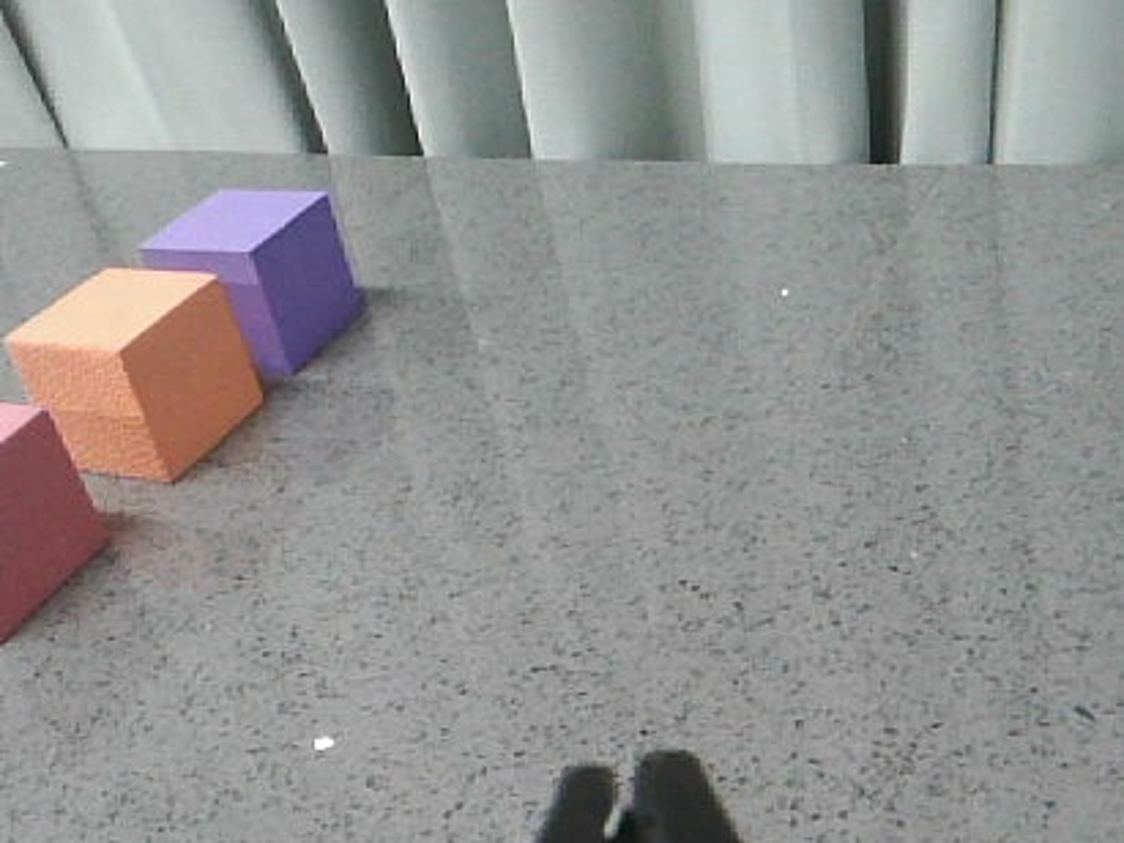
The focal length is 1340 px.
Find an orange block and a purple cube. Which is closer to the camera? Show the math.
Orange block: pixel (138, 359), depth ≈ 50.3 cm
Purple cube: pixel (272, 244), depth ≈ 56.6 cm
Compare the depths: 50.3 < 56.6
Closer to the camera: orange block
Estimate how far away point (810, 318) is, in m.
0.557
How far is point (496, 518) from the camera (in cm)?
47.4
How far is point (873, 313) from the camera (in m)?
0.551
